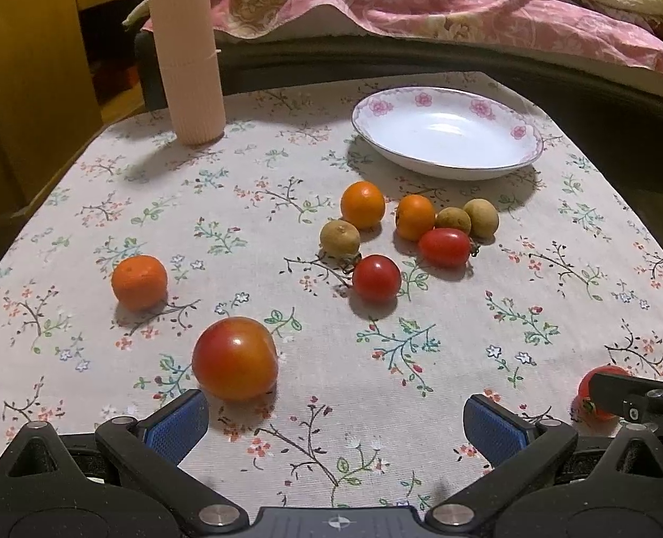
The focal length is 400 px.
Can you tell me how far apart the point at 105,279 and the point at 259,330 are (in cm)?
14.6

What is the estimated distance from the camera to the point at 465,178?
0.975 ft

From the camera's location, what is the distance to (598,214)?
29.0cm

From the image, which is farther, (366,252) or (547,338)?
(366,252)

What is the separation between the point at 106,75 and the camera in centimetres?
96.5

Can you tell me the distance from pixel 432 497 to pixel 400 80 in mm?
425

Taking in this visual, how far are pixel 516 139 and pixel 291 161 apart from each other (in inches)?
8.64

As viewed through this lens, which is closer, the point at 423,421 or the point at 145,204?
the point at 423,421

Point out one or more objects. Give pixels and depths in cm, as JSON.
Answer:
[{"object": "large round red-orange tomato", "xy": [235, 358], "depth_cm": 16.9}, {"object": "small dimpled orange citrus", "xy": [139, 282], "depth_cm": 21.6}, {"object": "pink patterned quilt", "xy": [446, 7], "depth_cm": 37.6}, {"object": "tall ribbed pale pink cylinder", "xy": [187, 57], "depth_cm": 31.7}]

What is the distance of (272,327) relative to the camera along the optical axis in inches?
8.77

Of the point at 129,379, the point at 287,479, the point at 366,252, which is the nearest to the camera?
the point at 287,479

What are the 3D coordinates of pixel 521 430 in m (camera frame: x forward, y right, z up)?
(0.093, 0.052, -0.043)

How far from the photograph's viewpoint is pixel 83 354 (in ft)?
0.676

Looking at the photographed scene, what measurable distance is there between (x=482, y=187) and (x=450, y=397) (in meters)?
0.199

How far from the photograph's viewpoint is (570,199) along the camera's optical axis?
1.004 feet

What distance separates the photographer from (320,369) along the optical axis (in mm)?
202

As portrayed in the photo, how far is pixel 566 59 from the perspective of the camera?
405 mm

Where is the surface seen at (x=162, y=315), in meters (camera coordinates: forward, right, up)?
(0.229, -0.105, -0.027)
